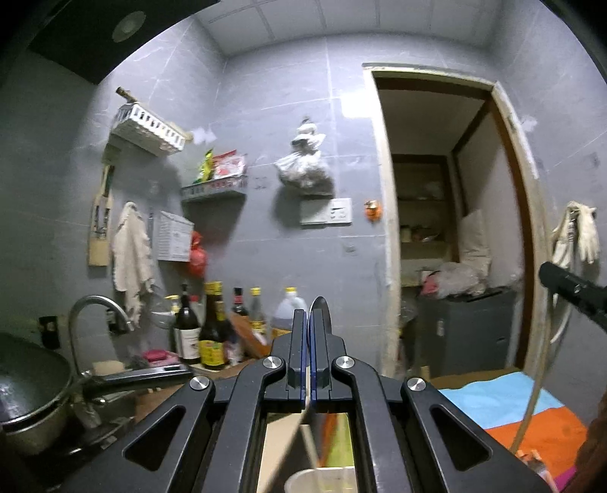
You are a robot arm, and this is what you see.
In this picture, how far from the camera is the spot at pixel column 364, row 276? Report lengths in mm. Around 749 millimetres
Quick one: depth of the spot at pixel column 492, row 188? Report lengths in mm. Around 1143 millimetres
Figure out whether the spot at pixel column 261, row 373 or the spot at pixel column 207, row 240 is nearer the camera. The spot at pixel column 261, row 373
